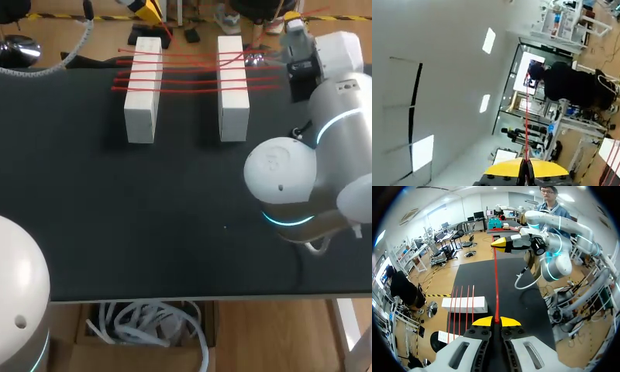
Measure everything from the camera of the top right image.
What's the range from the camera to the spot at pixel (460,55) in meters? Just the number.
2.81
Depth reading at the spot at pixel (596,75) in meters? Just the number.
1.16
Tell me how far it is between the spot at pixel (481,72) and the spot at pixel (574,57). (Unit: meters) Just the number.
3.37
